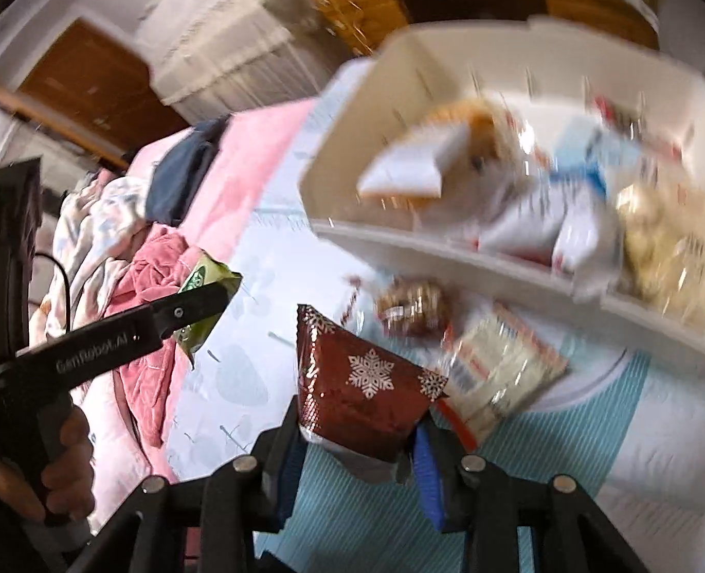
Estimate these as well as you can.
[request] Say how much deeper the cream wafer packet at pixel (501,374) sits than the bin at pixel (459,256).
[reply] 2.8 centimeters.
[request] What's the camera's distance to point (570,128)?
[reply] 20.3 centimeters.
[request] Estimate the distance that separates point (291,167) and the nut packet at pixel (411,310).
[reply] 27.0 centimeters.
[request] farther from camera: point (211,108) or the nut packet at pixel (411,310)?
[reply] Point (211,108).
